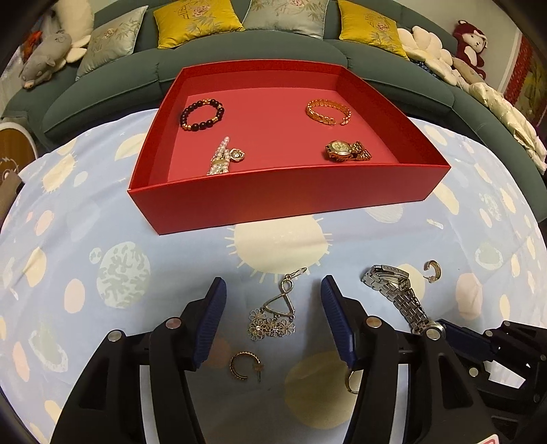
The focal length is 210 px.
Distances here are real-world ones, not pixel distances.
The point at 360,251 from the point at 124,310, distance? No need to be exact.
~0.17 m.
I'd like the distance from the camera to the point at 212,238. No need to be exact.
~0.14 m.
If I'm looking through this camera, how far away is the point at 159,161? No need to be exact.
~0.14 m.
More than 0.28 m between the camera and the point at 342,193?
No.
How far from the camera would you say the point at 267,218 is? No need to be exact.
~0.14 m.
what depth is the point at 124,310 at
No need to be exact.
~0.11 m.
